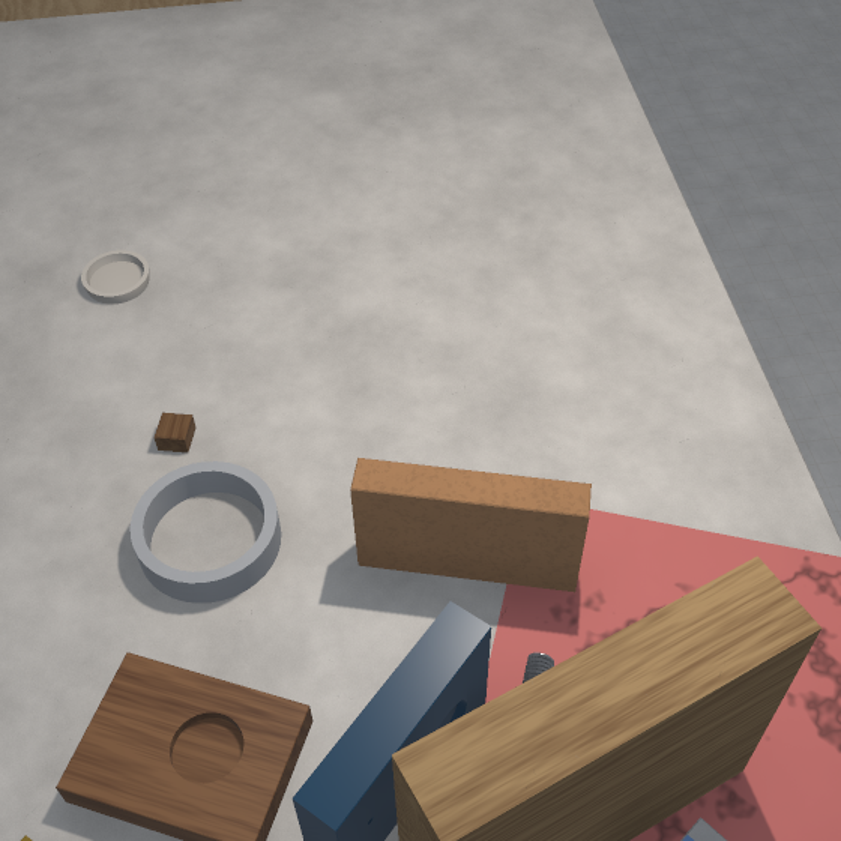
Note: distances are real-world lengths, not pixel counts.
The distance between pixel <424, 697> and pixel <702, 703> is 14.1 centimeters.
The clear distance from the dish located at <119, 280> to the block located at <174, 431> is 13.1 centimeters.
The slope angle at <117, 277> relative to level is 0°.
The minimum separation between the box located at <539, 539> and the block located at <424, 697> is 6.7 centimeters.
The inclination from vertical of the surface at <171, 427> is 90°.
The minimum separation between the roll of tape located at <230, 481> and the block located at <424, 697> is 13.4 centimeters.
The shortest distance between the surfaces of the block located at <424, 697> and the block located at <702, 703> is 1.9 centimeters.
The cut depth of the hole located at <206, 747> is 0.7 centimeters.
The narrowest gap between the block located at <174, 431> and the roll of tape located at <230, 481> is 2.8 centimeters.
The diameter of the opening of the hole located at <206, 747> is 4.0 centimeters.
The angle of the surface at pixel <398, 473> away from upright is 90°.
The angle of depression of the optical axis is 51°.
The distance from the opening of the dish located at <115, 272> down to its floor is 0.7 centimeters.
